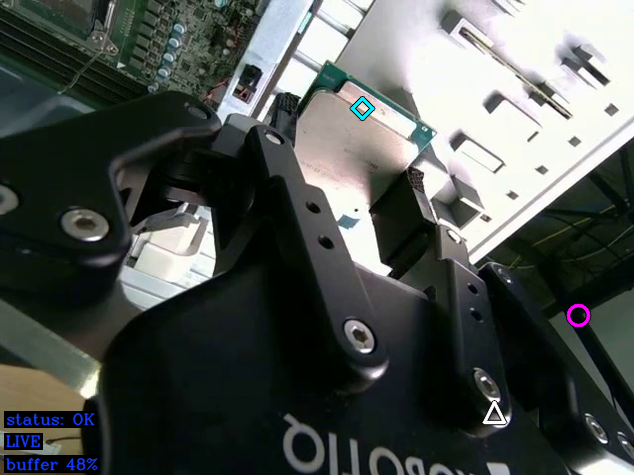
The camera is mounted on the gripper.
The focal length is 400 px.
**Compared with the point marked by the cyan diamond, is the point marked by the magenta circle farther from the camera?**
yes

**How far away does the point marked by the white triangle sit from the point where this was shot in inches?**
approximately 2.9 inches

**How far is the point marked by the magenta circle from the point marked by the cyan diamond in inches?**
approximately 62.8 inches

